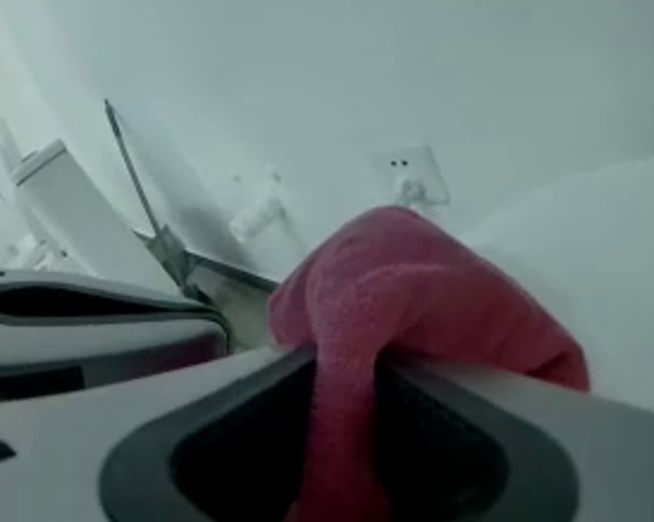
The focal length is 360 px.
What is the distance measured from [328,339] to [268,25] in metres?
0.42

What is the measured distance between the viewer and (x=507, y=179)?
339mm

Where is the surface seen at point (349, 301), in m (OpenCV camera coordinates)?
(0.006, 0.012, 0.105)

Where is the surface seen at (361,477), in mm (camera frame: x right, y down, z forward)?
(10, 66, 105)

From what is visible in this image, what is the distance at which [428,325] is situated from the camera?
10.7 centimetres

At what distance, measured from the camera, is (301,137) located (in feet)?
1.62

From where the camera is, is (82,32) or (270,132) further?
(82,32)

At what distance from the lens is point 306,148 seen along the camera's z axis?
0.51m

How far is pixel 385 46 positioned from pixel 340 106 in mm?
108

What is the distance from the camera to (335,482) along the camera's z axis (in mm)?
104

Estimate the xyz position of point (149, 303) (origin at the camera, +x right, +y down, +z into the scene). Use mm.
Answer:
(-64, 17, 126)

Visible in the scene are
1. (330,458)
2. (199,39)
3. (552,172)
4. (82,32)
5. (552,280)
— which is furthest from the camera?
(82,32)

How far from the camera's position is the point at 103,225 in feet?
2.14

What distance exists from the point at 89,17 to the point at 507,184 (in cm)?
93.4

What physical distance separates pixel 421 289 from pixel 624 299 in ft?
0.28

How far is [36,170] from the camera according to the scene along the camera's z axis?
1.788 ft

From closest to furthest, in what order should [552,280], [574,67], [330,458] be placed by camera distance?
[330,458] < [552,280] < [574,67]

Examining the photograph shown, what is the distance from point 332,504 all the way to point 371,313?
0.195ft

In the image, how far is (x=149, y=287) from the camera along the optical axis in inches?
29.16

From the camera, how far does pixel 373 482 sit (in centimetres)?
10.6

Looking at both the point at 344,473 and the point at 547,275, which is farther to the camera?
the point at 547,275

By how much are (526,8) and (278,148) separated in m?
0.42

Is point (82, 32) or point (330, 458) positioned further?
point (82, 32)
